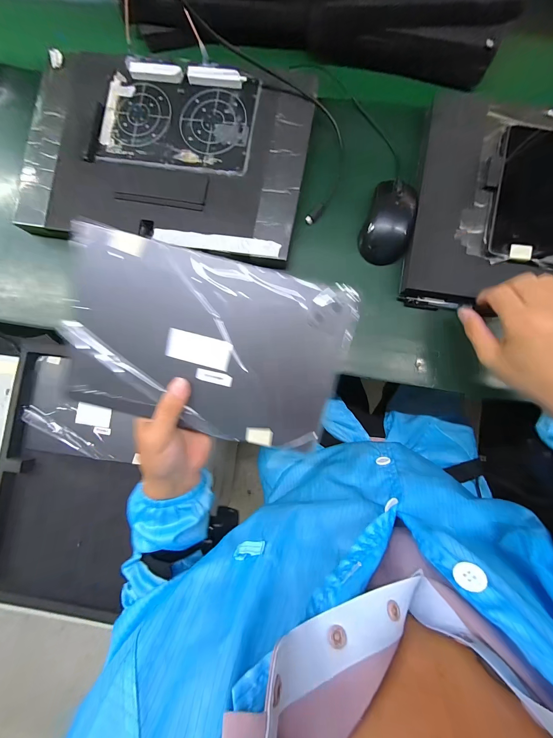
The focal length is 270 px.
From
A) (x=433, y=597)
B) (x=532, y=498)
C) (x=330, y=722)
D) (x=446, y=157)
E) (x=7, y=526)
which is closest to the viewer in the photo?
(x=330, y=722)

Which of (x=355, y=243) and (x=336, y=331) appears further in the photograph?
(x=355, y=243)

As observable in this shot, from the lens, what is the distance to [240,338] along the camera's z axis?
0.259 m

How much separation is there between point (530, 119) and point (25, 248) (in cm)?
71.4

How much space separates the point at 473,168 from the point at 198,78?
0.375 m

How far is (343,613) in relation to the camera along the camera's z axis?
182mm

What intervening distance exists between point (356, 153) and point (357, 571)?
1.596 feet

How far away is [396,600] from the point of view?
0.194m

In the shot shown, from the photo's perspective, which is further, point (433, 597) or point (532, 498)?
point (532, 498)

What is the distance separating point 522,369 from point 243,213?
1.191ft

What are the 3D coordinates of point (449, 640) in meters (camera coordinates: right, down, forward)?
(0.117, 0.183, 0.185)

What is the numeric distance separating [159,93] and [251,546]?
1.840 ft

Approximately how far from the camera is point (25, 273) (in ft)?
1.290

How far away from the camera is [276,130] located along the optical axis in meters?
0.362

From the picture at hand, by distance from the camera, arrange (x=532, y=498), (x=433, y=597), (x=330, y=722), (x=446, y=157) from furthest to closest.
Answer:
(x=532, y=498)
(x=446, y=157)
(x=433, y=597)
(x=330, y=722)

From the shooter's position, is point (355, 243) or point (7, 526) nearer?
point (355, 243)

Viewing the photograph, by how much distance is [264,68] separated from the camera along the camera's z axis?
1.178 feet

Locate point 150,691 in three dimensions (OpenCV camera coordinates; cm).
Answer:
(-7.9, 20.2, 17.2)

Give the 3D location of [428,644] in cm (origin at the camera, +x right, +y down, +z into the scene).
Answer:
(10.2, 18.4, 18.4)

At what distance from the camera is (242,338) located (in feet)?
0.850

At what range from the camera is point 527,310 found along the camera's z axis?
0.266 m

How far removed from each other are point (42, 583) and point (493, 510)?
68.9 centimetres

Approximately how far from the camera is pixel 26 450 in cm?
47.2
